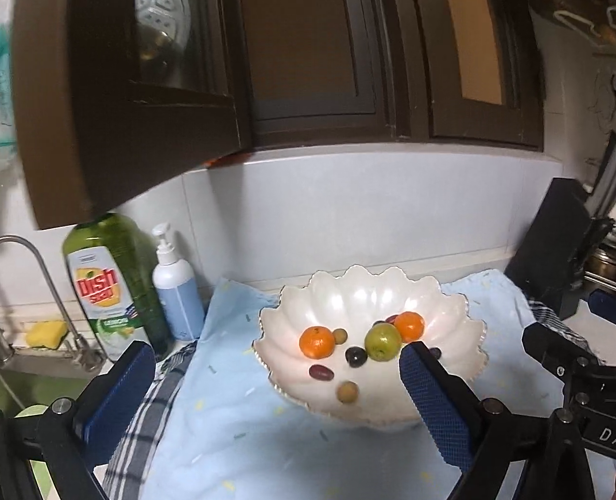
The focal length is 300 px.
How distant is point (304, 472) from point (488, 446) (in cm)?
24.9

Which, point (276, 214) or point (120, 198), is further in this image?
point (276, 214)

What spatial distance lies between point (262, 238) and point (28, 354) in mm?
537

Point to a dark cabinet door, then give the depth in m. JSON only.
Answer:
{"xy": [112, 74], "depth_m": 0.120}

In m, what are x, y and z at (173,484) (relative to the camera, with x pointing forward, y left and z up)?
(0.204, 0.126, -0.233)

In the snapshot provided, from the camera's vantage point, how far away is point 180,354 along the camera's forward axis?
1.255ft

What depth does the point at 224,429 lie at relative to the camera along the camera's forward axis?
27.5 cm

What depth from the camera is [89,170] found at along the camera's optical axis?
0.114m

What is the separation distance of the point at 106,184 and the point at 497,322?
0.518 metres

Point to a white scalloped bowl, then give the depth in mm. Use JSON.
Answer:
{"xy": [358, 273], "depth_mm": 465}

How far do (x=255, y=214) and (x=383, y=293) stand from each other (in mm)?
229

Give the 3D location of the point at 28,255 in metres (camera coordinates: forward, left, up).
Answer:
(0.375, 0.523, -0.006)

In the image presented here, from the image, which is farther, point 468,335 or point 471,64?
point 471,64

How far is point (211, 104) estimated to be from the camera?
272mm

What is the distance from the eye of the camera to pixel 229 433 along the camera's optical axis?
271mm

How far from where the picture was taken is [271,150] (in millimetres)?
432

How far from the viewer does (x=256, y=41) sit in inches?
17.62

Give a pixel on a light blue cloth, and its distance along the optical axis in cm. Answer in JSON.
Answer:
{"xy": [262, 462], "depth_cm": 24.0}

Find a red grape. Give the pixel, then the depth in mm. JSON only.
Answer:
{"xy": [322, 373], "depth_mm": 336}

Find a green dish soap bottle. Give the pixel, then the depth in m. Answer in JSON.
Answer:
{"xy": [114, 287], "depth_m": 0.312}

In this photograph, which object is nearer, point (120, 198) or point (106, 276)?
point (120, 198)

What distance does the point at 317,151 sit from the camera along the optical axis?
41.9cm

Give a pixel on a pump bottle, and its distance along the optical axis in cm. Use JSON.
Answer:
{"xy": [177, 287], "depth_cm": 37.0}
